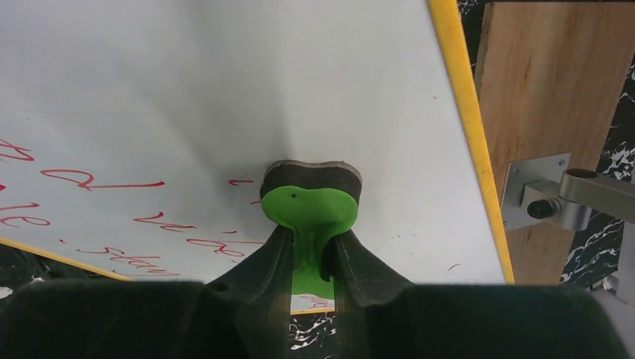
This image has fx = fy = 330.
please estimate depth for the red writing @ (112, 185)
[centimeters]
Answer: 14.5 cm
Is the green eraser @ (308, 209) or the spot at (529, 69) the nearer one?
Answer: the green eraser @ (308, 209)
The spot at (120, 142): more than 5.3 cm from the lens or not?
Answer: yes
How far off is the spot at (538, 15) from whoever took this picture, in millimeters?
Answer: 329 mm
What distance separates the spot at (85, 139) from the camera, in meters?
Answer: 0.119 m
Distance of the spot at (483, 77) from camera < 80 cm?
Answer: yes
